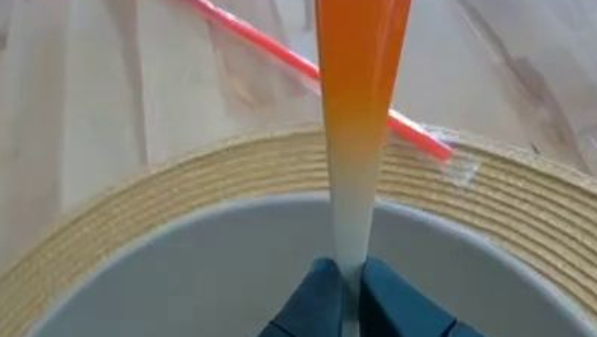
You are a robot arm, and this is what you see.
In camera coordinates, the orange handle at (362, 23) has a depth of 0.094 metres.
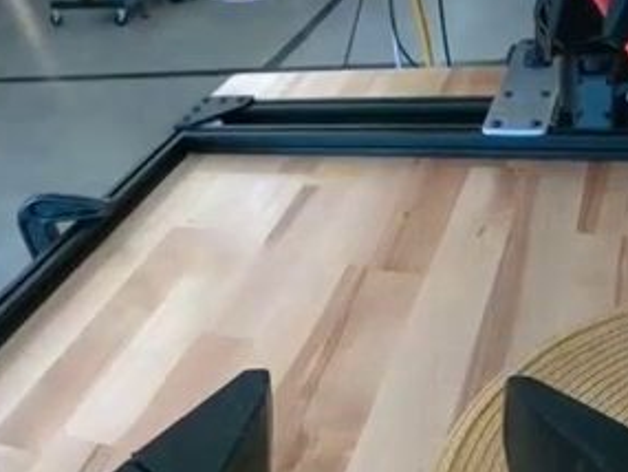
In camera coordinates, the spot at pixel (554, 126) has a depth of 0.554 metres.
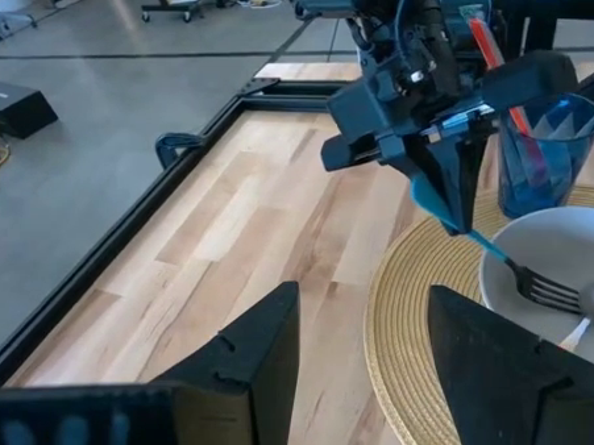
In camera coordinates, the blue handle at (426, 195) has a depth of 0.318 metres.
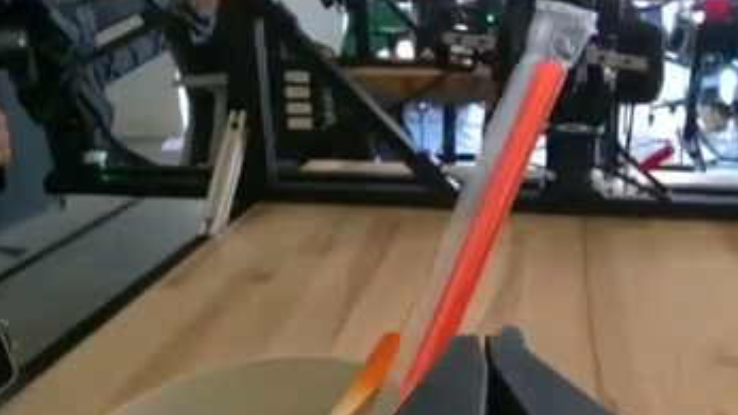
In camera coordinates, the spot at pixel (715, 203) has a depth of 0.712 metres.
